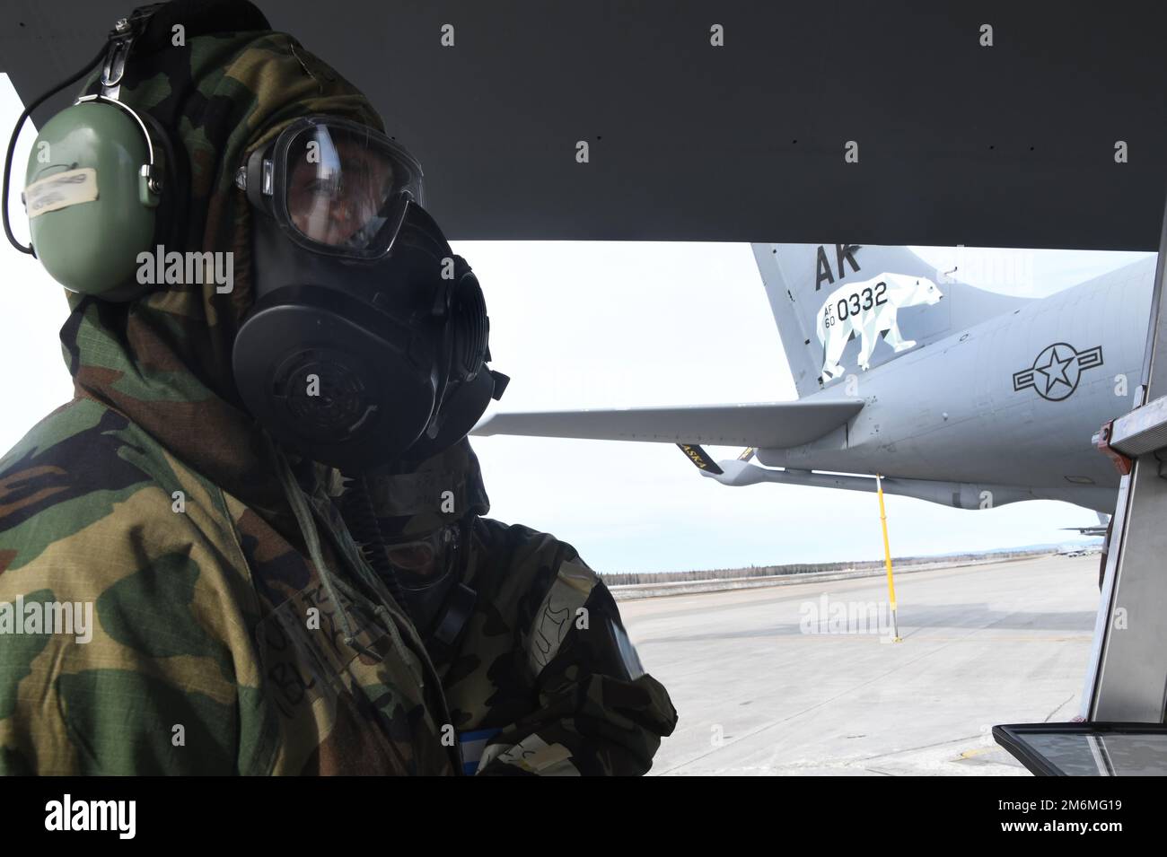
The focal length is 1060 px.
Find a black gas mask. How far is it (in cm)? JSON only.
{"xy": [355, 306], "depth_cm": 73.8}
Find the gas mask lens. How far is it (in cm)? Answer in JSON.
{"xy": [337, 186], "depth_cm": 75.4}
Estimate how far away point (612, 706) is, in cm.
84.9
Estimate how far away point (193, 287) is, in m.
0.713
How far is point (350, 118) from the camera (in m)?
0.781
